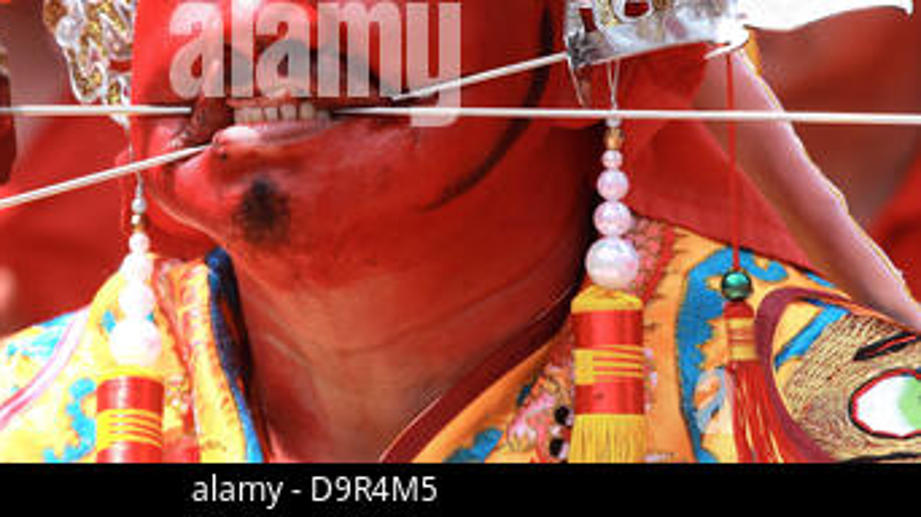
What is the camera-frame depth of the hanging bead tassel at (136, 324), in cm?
514.5
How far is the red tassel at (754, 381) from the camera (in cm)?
480.9
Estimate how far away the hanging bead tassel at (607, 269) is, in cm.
484.8
